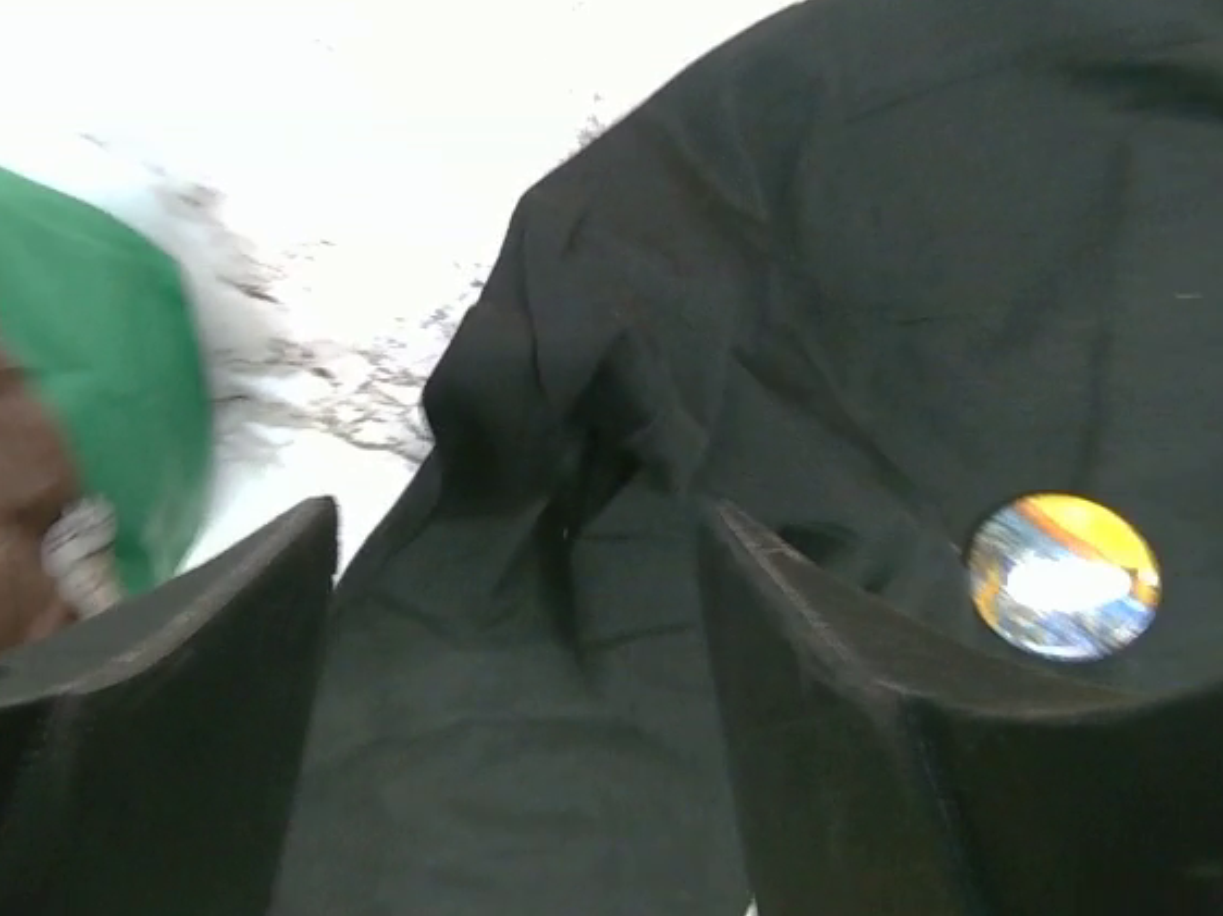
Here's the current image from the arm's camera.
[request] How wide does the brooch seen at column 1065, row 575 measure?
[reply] 5.2 centimetres
